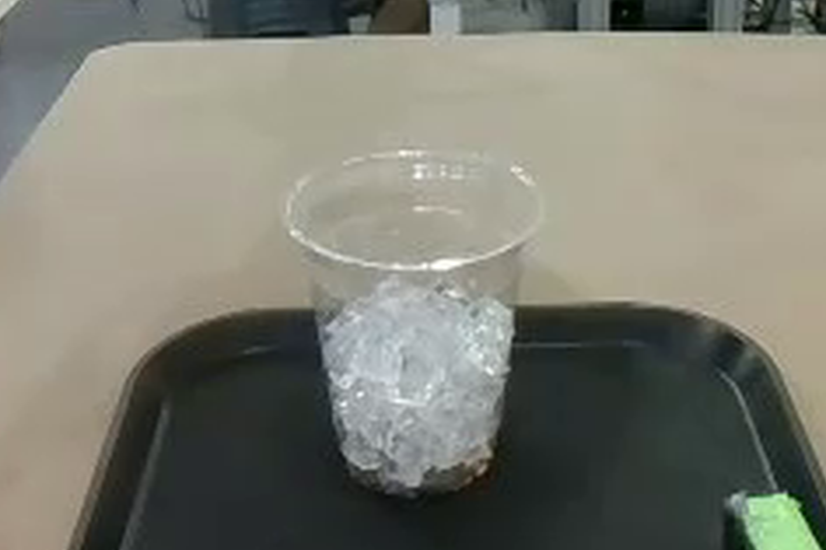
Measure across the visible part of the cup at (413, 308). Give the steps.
True size ≈ 12.5 cm
Edge pixels: (413, 152), (413, 492)
Apparent size = 492 − 152 = 340 px
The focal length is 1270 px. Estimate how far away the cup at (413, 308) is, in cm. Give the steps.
Distance = focal length × true size ÷ apparent size = 1270 × 12.5 ÷ 340 = 46.7 cm
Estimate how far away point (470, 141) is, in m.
0.74
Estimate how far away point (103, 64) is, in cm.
90.1
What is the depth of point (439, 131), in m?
0.76
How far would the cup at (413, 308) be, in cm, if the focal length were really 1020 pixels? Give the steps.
Distance = focal length × true size ÷ apparent size = 1020 × 12.5 ÷ 340 = 37.5 cm
